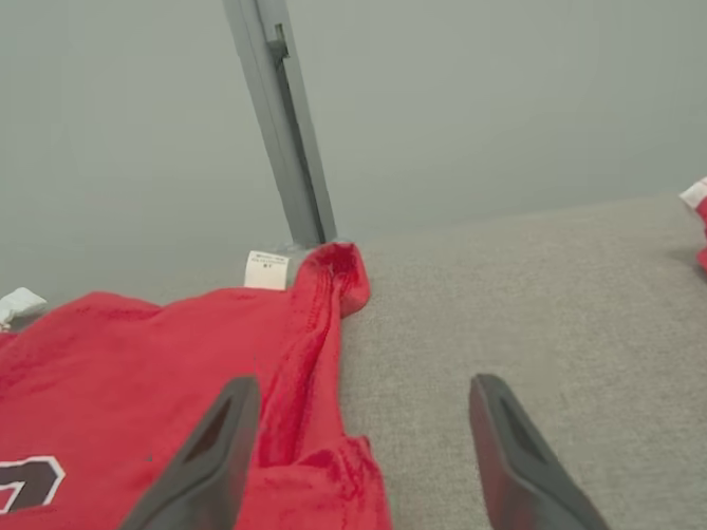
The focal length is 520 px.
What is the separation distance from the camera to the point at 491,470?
0.085 m

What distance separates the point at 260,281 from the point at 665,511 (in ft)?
0.778

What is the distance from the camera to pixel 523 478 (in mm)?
76

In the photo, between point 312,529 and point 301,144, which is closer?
point 312,529

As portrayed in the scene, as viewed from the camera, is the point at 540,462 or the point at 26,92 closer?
the point at 540,462

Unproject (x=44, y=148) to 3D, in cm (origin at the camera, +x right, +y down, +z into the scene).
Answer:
(-40.0, -15.0, 70.3)

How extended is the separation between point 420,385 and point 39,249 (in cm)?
73.7

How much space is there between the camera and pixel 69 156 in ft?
2.319

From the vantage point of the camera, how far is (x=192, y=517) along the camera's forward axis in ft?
0.236

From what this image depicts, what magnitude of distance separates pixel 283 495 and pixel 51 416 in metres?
0.152

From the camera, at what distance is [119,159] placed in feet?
2.317

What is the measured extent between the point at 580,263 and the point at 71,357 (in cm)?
28.5

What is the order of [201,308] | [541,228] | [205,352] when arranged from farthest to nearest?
[541,228], [201,308], [205,352]

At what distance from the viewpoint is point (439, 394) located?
21.0 cm

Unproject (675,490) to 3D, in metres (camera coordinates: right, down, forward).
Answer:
(0.101, 0.070, 0.154)

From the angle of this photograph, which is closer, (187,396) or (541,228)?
(187,396)

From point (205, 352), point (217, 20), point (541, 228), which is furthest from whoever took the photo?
point (217, 20)

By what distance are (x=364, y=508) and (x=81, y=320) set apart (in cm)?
23.1

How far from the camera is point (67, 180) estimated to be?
0.721m

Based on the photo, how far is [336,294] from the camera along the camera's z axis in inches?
10.87

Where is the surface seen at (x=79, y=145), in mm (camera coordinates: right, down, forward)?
(-352, -152, 700)

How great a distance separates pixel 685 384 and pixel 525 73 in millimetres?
519

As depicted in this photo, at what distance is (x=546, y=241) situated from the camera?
1.106 feet
